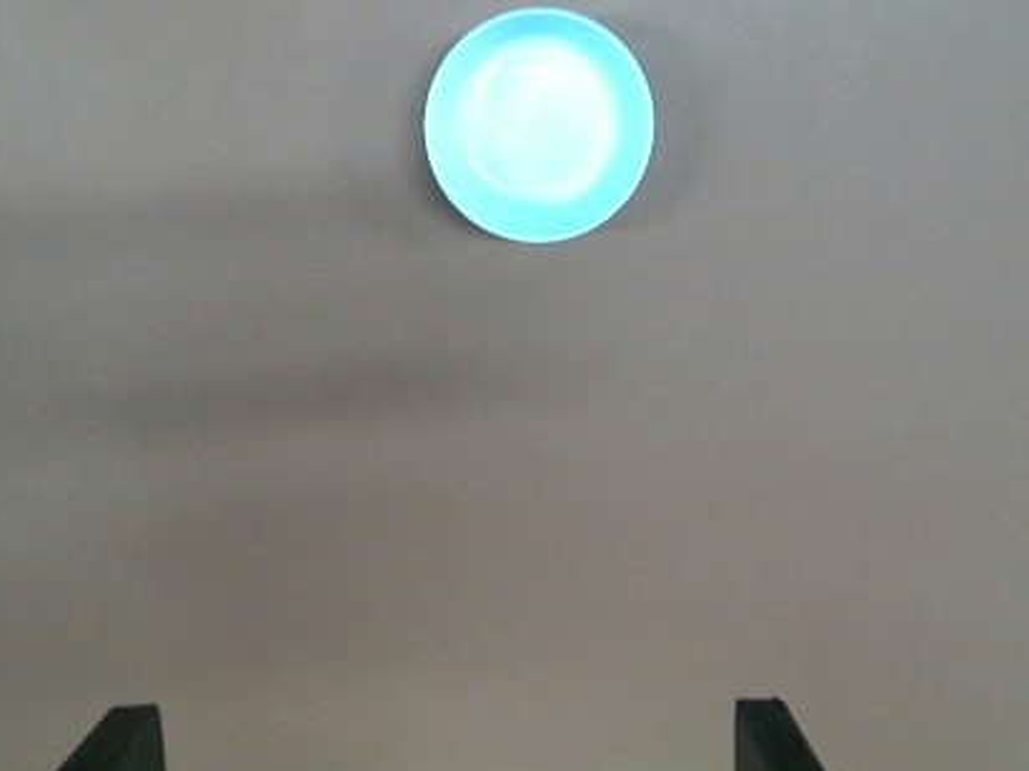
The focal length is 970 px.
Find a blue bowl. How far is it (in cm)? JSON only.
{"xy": [539, 108], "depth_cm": 53.8}
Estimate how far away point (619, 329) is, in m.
0.584
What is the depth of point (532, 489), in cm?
61.8
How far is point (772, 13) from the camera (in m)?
0.526
